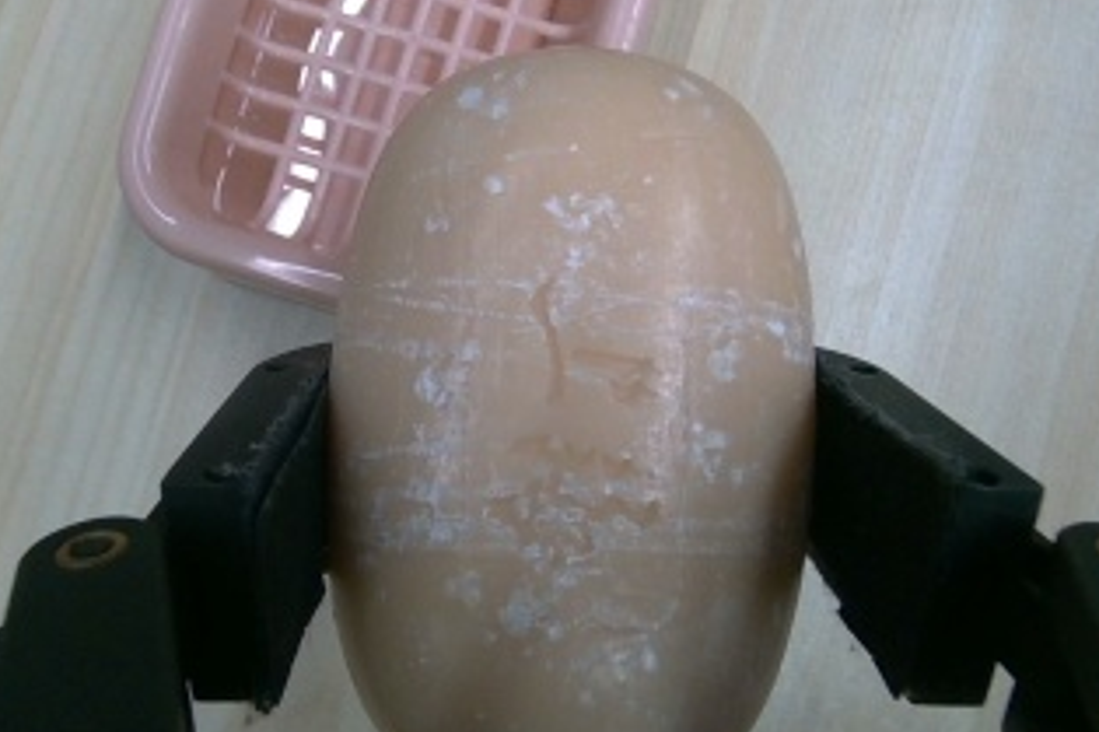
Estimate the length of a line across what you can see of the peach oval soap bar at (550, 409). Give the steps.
Physical span ≈ 5.2 cm
Edges: (334, 409), (813, 409)
Apparent span = 813 - 334 = 479 px
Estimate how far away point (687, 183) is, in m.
0.077
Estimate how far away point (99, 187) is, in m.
0.171
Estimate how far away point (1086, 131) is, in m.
0.163
